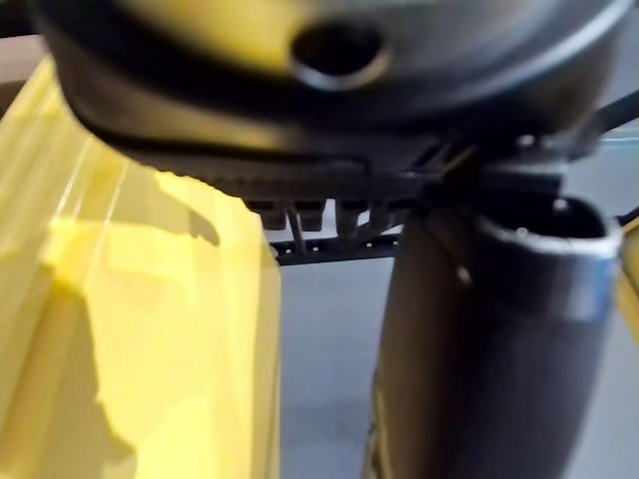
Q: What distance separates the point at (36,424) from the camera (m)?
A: 0.086
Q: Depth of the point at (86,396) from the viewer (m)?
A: 0.106
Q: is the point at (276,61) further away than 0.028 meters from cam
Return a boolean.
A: True
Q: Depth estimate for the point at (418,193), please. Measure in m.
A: 0.064
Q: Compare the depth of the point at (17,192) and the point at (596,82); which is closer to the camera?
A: point at (596,82)
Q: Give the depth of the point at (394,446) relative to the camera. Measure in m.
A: 0.072
